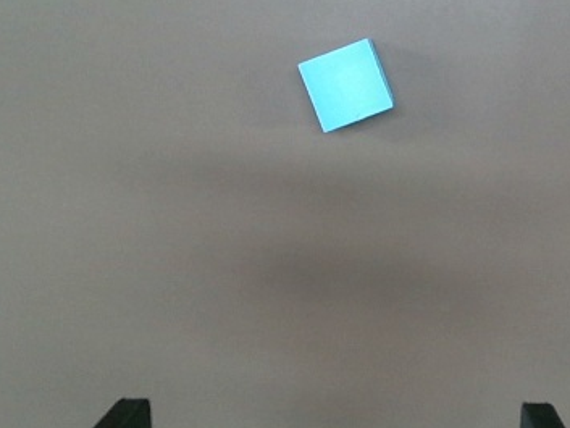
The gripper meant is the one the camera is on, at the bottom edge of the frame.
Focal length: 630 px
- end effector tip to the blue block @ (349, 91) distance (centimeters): 37.9
